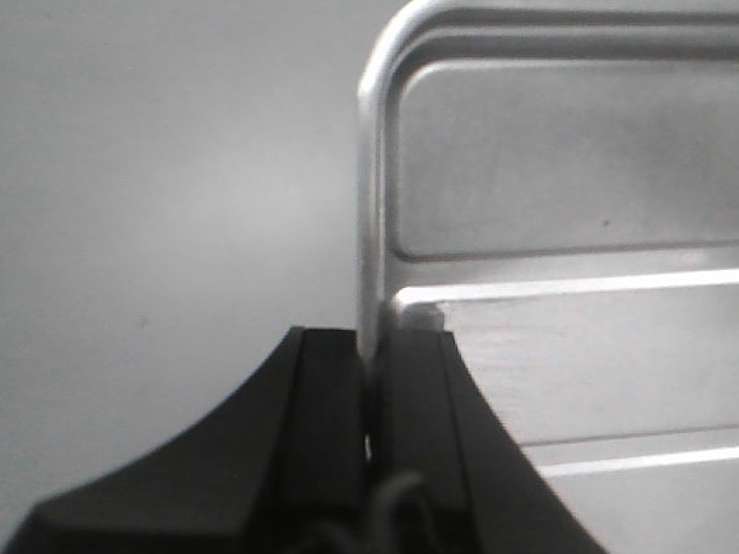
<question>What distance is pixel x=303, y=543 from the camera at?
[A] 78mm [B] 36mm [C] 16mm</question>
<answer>A</answer>
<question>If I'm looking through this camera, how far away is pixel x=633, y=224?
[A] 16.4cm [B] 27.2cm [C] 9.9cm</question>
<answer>A</answer>
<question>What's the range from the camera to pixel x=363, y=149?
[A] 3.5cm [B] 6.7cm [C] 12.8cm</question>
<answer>C</answer>
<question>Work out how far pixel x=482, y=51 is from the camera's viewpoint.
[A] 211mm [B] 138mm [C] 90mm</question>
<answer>B</answer>
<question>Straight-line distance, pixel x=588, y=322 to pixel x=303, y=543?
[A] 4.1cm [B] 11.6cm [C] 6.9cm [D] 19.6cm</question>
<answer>B</answer>
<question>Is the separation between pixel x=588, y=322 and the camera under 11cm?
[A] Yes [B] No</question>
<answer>B</answer>
